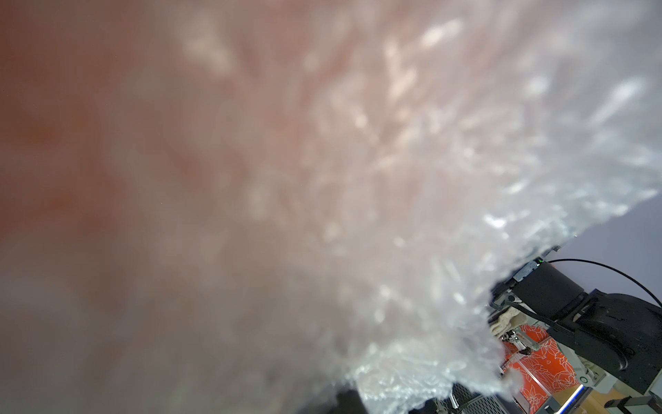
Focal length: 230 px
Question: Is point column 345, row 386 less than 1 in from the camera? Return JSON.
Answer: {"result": false}

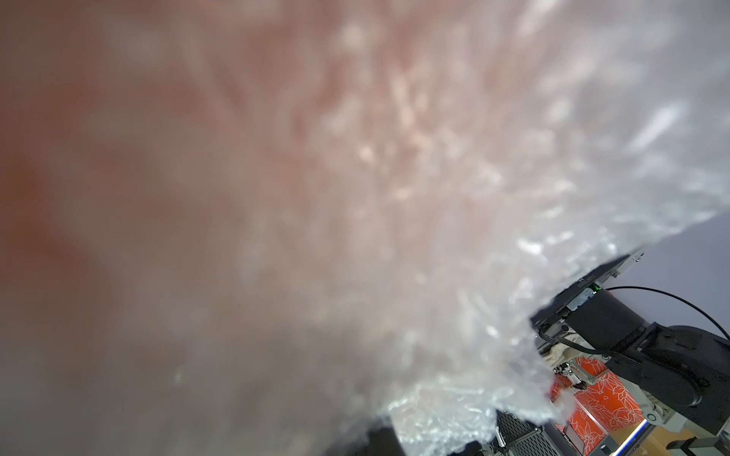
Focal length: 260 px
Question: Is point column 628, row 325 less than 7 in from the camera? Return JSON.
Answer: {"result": false}

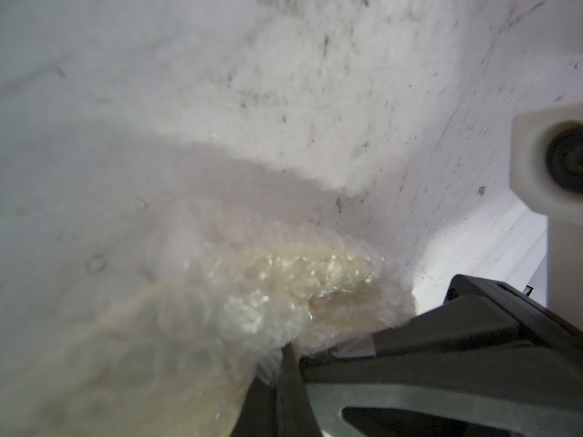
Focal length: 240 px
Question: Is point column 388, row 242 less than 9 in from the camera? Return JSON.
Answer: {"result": true}

